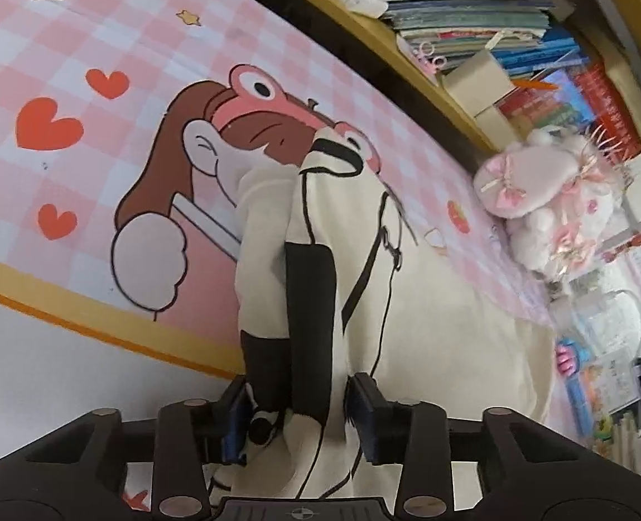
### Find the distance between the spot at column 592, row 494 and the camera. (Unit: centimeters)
approx. 5.1cm

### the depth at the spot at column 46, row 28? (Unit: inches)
approx. 6.4in

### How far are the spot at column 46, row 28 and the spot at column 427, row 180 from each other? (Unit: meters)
approx. 0.340m

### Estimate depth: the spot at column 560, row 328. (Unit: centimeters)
approx. 49.5cm

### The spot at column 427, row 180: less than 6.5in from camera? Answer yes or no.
no

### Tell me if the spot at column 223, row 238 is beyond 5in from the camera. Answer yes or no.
yes

